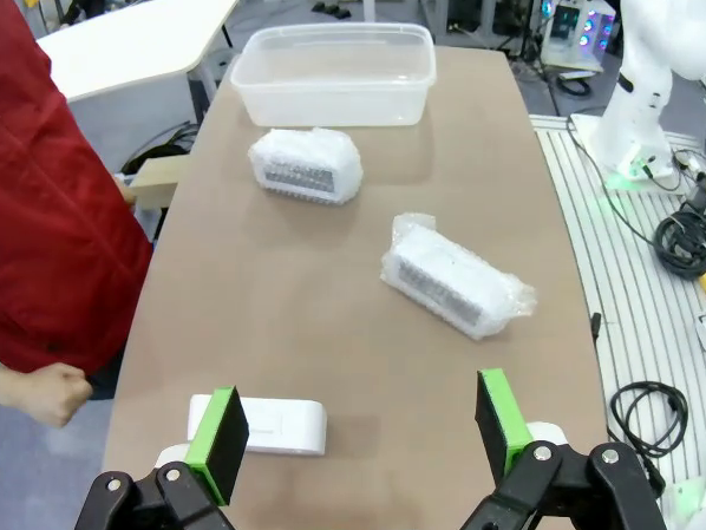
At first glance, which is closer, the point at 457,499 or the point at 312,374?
the point at 457,499

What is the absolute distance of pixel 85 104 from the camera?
93.67 inches

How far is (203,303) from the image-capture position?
0.53 meters

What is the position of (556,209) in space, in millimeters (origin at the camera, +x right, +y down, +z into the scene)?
(305, -84, 591)

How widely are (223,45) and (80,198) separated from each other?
1815 millimetres

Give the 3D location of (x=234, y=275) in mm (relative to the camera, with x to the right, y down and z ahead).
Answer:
(-157, 14, 554)

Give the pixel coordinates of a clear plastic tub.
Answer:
(333,73)

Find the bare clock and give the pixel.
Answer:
(259, 425)

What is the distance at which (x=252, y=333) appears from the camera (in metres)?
0.51

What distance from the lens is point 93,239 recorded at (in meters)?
0.57

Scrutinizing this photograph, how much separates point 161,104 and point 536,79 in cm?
222.4

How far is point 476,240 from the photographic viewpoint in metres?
0.57

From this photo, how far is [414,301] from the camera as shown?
523 millimetres

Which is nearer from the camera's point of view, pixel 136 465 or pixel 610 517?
pixel 610 517

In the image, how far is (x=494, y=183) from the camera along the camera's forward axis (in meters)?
0.62

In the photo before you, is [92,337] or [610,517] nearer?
[610,517]

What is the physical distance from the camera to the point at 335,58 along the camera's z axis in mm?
767

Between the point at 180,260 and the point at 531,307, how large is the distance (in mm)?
458

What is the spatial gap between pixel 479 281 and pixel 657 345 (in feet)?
1.41
